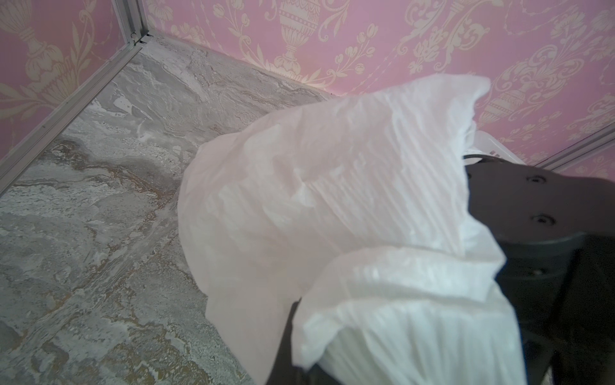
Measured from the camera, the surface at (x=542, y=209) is 8.6 centimeters away.
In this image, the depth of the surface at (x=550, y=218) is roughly 8.2 centimeters.
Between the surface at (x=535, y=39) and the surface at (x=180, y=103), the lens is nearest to the surface at (x=180, y=103).
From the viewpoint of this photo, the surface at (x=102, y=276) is 22.3 centimeters away.
